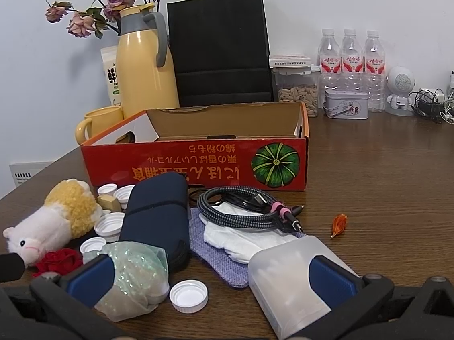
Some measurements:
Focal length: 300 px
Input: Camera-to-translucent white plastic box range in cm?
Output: 18.5 cm
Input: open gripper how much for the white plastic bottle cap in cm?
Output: 3.1 cm
